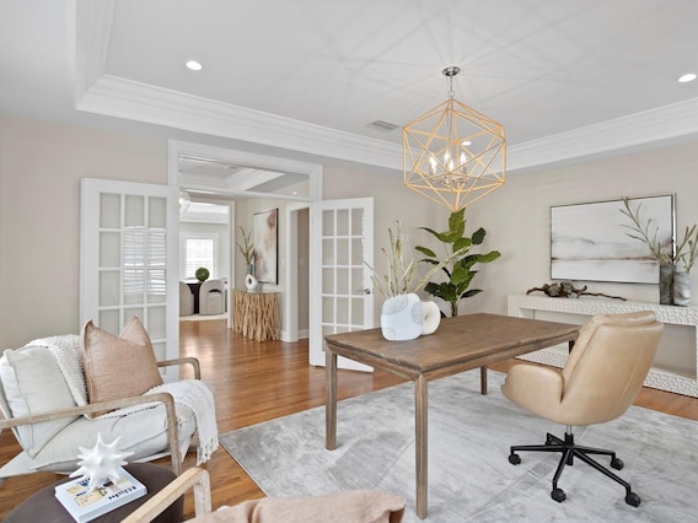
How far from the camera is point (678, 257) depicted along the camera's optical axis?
372 centimetres

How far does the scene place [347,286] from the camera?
4.62 metres

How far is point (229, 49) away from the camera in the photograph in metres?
2.60

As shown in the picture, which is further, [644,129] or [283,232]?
[283,232]

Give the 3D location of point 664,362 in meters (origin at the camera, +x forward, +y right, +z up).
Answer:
(3.96, 3.26, -1.05)

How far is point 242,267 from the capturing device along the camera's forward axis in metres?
7.53

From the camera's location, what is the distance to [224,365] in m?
4.68

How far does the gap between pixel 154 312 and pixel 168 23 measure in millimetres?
2345

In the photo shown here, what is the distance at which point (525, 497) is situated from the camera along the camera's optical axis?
2006mm

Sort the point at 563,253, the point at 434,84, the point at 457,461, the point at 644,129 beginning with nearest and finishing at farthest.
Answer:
the point at 457,461
the point at 434,84
the point at 644,129
the point at 563,253

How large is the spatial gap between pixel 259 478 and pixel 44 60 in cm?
267

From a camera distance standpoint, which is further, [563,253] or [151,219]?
[563,253]

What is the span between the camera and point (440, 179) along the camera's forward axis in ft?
8.36

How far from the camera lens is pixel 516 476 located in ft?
7.21

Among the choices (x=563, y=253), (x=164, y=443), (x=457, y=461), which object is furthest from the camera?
(x=563, y=253)

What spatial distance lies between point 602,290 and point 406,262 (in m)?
2.33

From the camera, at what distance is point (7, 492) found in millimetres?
2134

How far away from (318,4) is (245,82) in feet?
3.70

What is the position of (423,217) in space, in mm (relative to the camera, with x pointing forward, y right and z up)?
(5568, 1066, 622)

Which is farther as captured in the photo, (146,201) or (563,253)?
(563,253)

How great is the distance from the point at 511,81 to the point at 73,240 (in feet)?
12.3

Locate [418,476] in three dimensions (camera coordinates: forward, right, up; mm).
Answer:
(1900, 340, -1051)

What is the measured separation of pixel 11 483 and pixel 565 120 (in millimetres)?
5049
